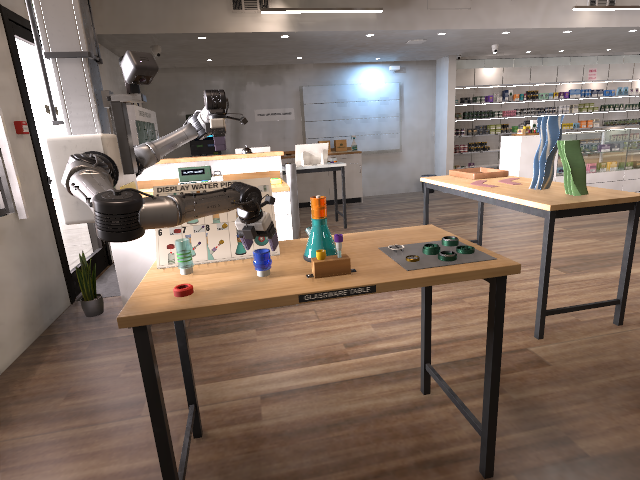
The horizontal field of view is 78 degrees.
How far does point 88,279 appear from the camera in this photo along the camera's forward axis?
292.8cm

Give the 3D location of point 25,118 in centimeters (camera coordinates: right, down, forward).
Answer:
(-213.3, -88.0, 286.6)

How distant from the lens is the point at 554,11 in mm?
5278

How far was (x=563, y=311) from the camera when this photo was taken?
90.53 inches

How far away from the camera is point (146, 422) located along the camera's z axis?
1.819 meters

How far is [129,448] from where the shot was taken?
1.669 metres

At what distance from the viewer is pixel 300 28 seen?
4.711 metres

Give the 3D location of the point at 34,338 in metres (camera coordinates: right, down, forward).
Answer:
(-1.928, 0.665, 2.672)

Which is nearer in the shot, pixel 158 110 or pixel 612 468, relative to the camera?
pixel 612 468

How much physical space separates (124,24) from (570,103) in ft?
26.592

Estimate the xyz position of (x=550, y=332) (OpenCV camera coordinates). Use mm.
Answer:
(1384, 555, 2376)

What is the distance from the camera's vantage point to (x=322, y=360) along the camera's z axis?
87.75 inches

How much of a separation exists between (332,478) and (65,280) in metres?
2.782

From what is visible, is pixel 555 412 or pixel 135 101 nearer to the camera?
pixel 135 101

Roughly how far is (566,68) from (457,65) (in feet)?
8.336

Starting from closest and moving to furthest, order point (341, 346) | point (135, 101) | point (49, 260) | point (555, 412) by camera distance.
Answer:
point (135, 101)
point (555, 412)
point (341, 346)
point (49, 260)

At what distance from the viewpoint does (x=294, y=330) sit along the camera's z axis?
2.591 metres

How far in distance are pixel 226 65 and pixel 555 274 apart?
5806 millimetres

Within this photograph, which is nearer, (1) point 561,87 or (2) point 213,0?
(2) point 213,0

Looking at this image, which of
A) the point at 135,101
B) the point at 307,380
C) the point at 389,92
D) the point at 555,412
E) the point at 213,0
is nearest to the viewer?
the point at 135,101

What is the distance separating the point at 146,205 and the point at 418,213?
17.537 feet

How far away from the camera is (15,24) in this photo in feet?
9.455

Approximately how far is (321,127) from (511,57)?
3.734 meters
